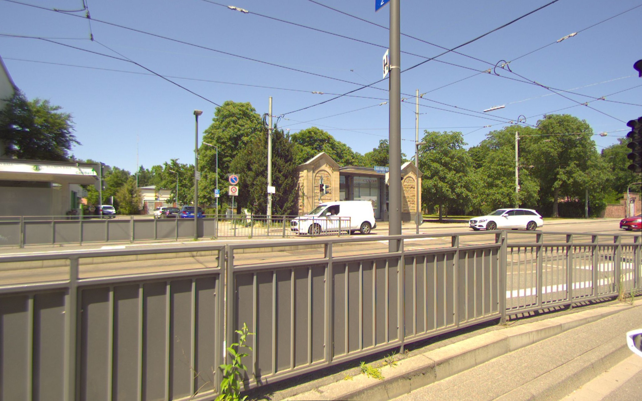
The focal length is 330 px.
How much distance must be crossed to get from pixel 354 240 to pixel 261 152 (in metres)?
15.0

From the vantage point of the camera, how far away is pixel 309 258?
30.8 ft

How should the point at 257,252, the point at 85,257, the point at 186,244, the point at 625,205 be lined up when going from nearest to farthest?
the point at 85,257
the point at 186,244
the point at 257,252
the point at 625,205

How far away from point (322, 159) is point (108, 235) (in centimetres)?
1621

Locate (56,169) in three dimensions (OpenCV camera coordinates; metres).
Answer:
(-13.98, -1.66, 17.23)

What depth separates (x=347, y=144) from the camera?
4936 centimetres

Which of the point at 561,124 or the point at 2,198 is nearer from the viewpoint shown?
the point at 2,198

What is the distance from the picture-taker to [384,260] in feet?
29.9

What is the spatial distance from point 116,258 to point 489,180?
45.0 meters

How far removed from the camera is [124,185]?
62.5 m

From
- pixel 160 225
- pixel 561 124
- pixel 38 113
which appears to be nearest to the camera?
pixel 160 225

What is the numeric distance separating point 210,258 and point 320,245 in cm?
434

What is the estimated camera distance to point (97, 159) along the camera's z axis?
1785 centimetres

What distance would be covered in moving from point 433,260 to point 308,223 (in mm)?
8849

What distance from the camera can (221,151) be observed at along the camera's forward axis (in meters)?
36.9

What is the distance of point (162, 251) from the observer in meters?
9.42

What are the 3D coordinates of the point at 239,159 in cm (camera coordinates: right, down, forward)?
(-605, -301, 2386)

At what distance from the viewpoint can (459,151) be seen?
3238 cm

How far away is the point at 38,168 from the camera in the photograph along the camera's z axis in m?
16.9

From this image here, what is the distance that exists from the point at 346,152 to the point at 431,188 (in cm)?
1849

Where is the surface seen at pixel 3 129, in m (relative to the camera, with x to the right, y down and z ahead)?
(-22.59, -4.98, 23.25)

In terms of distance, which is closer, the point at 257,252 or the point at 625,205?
the point at 257,252

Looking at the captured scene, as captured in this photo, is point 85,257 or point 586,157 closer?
point 85,257
